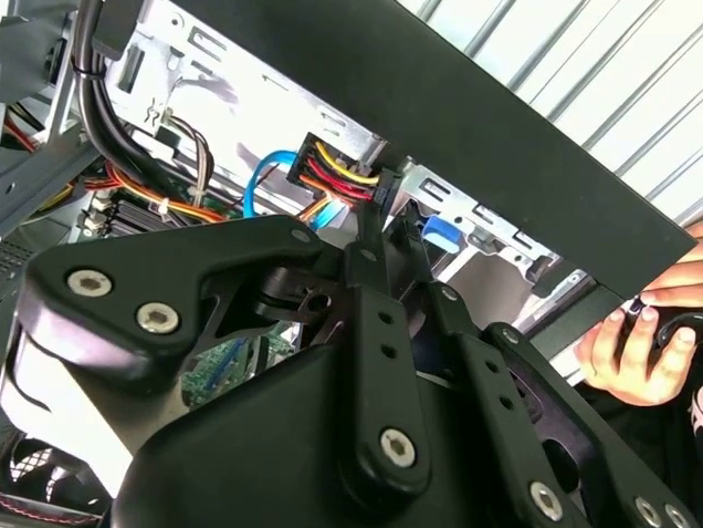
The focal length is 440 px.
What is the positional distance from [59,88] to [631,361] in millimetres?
473

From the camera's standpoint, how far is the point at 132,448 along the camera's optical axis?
0.204 feet

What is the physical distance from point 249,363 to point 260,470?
1.069 feet

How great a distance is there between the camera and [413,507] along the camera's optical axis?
0.065m

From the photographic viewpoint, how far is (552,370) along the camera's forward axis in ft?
0.382

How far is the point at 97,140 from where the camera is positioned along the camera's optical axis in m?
0.195

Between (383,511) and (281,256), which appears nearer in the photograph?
(383,511)

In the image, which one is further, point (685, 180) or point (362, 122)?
point (685, 180)

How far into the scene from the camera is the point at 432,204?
0.547 feet

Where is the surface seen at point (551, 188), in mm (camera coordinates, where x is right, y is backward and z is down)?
(73, -159, -27)

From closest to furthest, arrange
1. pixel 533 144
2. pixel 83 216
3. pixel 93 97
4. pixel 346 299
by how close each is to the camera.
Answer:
pixel 346 299
pixel 533 144
pixel 93 97
pixel 83 216

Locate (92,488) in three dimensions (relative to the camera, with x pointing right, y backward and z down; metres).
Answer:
(-0.207, -0.346, 0.180)

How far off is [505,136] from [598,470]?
10.4 centimetres

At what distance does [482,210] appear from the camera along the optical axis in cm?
16.8

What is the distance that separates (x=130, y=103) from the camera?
0.248 metres

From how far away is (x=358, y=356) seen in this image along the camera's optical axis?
8.0 cm

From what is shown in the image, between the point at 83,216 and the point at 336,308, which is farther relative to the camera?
the point at 83,216

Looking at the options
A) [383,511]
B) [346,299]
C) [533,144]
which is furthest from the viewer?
[533,144]

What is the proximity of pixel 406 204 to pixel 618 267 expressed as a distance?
9.1cm

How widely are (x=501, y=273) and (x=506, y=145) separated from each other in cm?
12.2

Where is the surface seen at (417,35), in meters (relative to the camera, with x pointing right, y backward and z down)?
(0.020, -0.129, -0.068)

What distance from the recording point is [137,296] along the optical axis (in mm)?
72

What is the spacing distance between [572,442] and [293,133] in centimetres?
27.5
